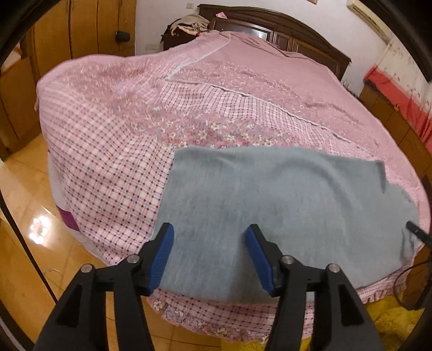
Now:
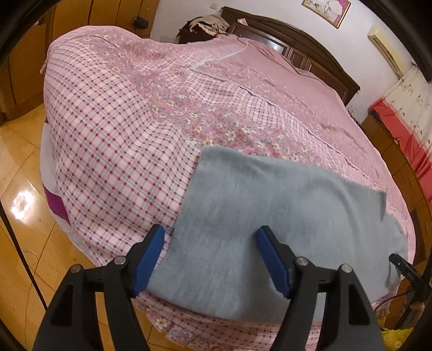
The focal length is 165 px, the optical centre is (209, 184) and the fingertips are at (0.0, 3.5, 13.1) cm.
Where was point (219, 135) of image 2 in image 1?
[193, 137]
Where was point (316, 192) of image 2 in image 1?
[288, 172]
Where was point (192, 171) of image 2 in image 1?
[169, 172]
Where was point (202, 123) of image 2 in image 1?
[176, 129]
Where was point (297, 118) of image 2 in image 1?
[274, 103]
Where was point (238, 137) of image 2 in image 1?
[209, 134]
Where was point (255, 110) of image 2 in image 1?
[226, 106]
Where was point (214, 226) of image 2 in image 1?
[187, 215]
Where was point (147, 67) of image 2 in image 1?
[126, 87]
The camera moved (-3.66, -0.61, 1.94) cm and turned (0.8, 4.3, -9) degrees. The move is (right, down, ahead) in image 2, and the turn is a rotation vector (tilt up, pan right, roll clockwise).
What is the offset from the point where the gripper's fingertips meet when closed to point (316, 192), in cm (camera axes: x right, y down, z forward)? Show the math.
In image 1: (288, 172)
Lens distortion: too large to triangulate
Estimated depth: about 14.1 cm
Right of the camera: about 10.8 cm
Down from the camera: about 0.8 cm
From the fingertips = (right, down, depth) - fingertips = (10.8, 0.8, 14.1) - (0.0, 3.5, 13.1) = (10.8, -2.7, 1.0) cm
Between the fingers? no
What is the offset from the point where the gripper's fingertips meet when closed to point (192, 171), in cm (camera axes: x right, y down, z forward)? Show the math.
In image 1: (169, 172)
Lens distortion: small
With the camera's turn undone = (169, 172) rotated by (-0.8, -4.3, 9) degrees = (158, 167)
Parallax in x = 158 - 192 = -34 px
Pixels from centre = 158 - 209 = -51 px
Depth = (focal length * move right - pixels from centre * move ahead) / parallax = (165 * (-3.66) - (-51) * 1.94) / (-34) = (-603.9 - (-98.94)) / (-34) = -504.96 / (-34) = 14.9 cm
Right of the camera = (x - centre x) * depth / focal length = (192 - 209) * 14.9 / 165 = -1.5 cm
Down from the camera = (y - centre y) * depth / focal length = (171 - 184) * 14.9 / 165 = -1.2 cm
From the fingertips = (right, down, depth) - fingertips = (-1.5, -1.2, 14.9) - (0.0, 3.5, 13.1) = (-1.5, -4.7, 1.8) cm
Between the fingers? no
